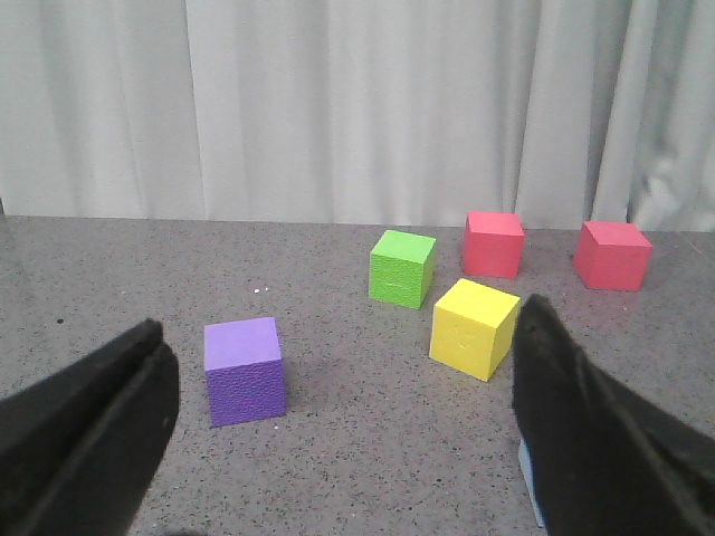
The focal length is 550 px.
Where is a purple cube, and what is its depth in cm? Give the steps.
Location: (241, 351)
Endpoints: (237, 322), (251, 420)
Apparent size = sqrt((251 - 237)^2 + (420 - 322)^2) = 99 px
True size: about 8.2 cm
Depth = focal length * true size / apparent size = 550 * 8.2 / 99 = 45.6 cm
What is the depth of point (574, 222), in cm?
78.5
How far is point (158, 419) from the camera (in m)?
0.093
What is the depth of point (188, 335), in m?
0.557
